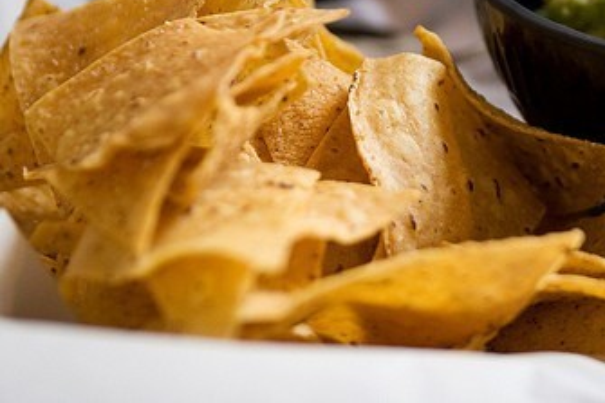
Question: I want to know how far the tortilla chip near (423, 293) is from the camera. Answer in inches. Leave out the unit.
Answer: 16

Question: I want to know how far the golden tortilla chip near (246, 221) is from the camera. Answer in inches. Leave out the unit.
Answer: 15

